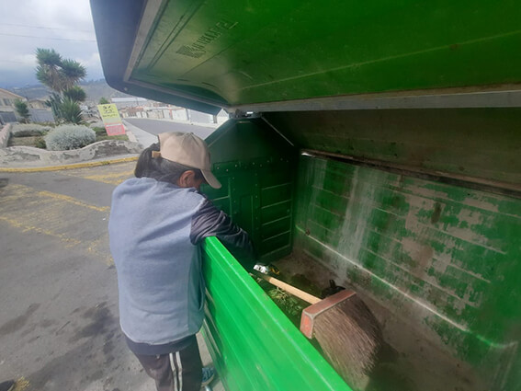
The beige baseball cap at <186, 153> lies at roughly 0.87 m from the camera.
The surface at <406, 293> lies at roughly 1.21 m from the camera.
The distance from the camera to the surface at <225, 164> comes out to 1.30 m.
The surface at <406, 293> and the beige baseball cap at <186, 153> sit about 1.13 m from each other.
In the real scene, the surface at <415, 257> and the surface at <225, 164> are separated by 0.97 m, point to point.
The distance from the camera to the surface at <415, 257> comes out to 1.17 m.
The camera is separated from the surface at <69, 334> by 1.26 m.
